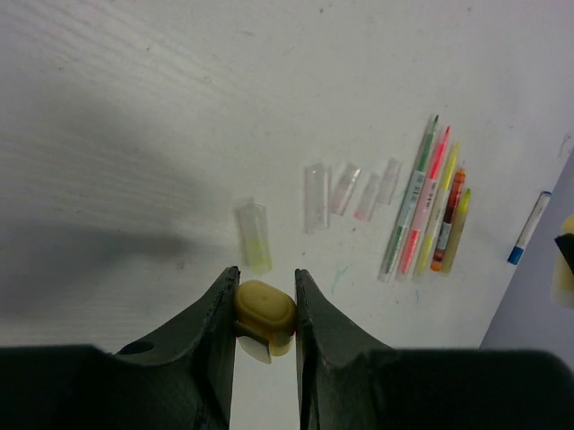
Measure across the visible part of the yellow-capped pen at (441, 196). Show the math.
Physical span ≈ 13.7 cm
Edge pixels: (418, 277), (457, 142)
Span in pixels = √((457 − 418)² + (277 − 142)²) = 141 px
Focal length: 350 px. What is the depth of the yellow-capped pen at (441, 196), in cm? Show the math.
Depth = focal length × physical span ÷ span in pixels = 350 × 13.7 ÷ 141 = 34.0 cm
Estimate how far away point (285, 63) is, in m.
0.168
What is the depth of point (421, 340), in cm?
45.1
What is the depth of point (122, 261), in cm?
14.8
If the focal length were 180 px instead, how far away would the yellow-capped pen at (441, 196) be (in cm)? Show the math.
Depth = focal length × physical span ÷ span in pixels = 180 × 13.7 ÷ 141 = 17.5 cm
